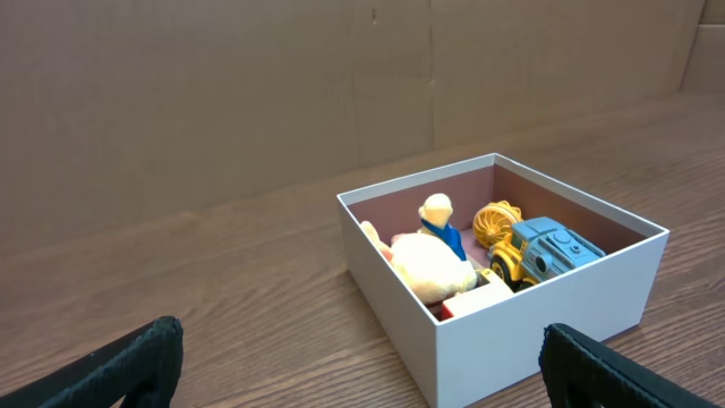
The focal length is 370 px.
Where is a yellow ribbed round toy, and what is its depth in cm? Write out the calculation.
Pixel: (494, 219)
Endpoints: (477, 238), (510, 205)
Size in the image = sqrt((510 - 477)^2 + (238 - 205)^2) = 47 px
True size: about 5.0 cm
Depth = focal length * true size / size in the image = 370 * 5.0 / 47 = 39.4 cm
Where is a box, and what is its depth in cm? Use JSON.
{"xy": [469, 353], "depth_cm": 22.5}
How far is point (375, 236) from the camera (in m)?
0.325
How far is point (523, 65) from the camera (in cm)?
68.9
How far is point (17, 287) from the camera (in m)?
0.448
